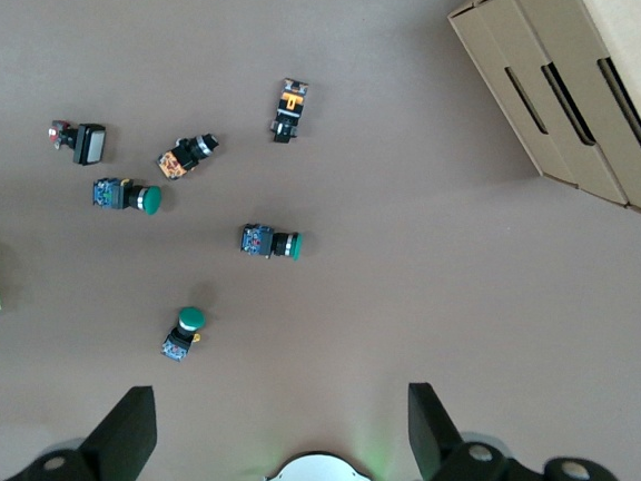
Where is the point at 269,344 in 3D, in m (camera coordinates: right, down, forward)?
(-0.078, 0.159, 0.661)

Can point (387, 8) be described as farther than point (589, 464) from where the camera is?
Yes

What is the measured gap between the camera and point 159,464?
0.737 meters

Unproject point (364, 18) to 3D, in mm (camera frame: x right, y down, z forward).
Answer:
(52, -265, 509)

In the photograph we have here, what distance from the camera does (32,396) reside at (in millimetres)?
683

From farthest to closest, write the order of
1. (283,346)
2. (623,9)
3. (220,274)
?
(283,346), (220,274), (623,9)

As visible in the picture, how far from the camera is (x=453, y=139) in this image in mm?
561

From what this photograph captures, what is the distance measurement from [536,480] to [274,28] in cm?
52.3

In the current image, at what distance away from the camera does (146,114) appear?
1.770ft

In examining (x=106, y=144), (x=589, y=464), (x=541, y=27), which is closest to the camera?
(x=589, y=464)

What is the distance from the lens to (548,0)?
0.318 metres

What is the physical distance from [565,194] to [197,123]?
1.647 ft

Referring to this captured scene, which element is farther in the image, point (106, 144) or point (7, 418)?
point (7, 418)

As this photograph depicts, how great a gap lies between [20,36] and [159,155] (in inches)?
8.28

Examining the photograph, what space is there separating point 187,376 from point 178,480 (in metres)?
0.221

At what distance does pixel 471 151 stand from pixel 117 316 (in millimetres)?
557

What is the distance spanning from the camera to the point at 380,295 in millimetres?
637

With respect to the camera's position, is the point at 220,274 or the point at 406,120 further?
the point at 220,274

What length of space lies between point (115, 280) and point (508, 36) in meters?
0.579

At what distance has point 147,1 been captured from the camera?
496 mm

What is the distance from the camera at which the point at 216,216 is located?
589 mm

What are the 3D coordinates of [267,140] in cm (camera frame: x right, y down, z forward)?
(-6.9, -12.9, 55.5)

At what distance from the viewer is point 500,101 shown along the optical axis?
540mm
